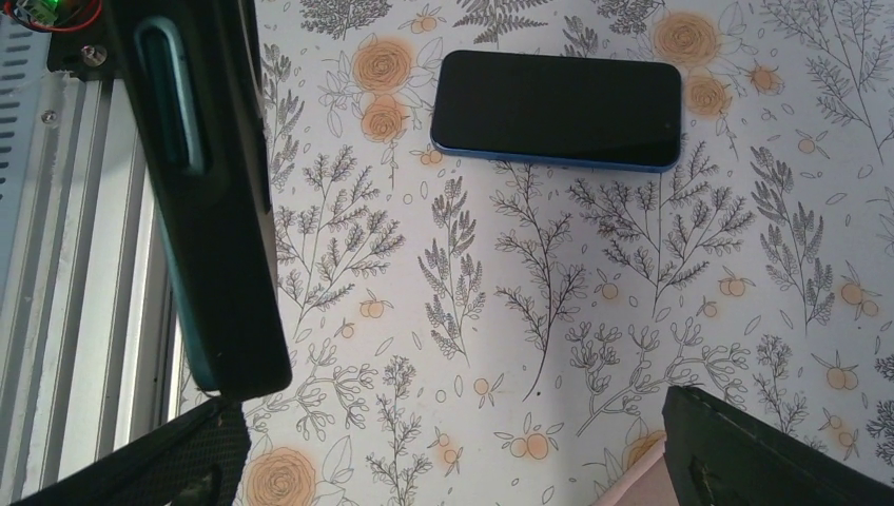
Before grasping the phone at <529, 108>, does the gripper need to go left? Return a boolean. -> False
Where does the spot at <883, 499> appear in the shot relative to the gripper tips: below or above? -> Below
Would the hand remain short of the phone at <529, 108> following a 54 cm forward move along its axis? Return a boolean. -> False
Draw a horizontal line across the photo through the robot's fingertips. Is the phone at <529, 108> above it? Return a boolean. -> True
